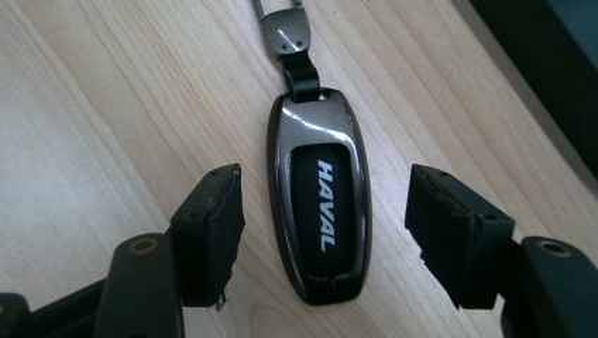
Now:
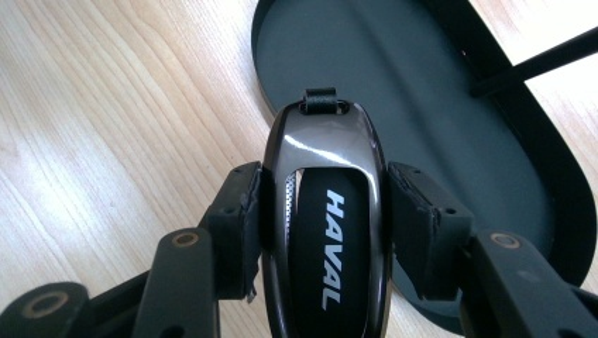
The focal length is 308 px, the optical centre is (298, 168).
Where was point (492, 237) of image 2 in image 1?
on the gripper
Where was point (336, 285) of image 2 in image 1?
moved
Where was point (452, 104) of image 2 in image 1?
out of view
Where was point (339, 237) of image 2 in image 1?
moved
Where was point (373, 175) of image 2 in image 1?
moved
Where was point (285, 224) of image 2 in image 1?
moved
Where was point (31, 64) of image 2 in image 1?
out of view
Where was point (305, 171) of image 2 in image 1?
moved
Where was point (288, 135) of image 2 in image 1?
moved
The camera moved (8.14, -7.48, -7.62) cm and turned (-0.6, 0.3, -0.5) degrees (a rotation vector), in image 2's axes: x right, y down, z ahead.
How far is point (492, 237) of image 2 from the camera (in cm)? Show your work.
In image 1: it moves with the camera, so can't triangulate
Depth ~ 6.4 cm
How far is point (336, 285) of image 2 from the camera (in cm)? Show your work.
In image 1: it moved, so can't triangulate
Depth ~ 8.0 cm
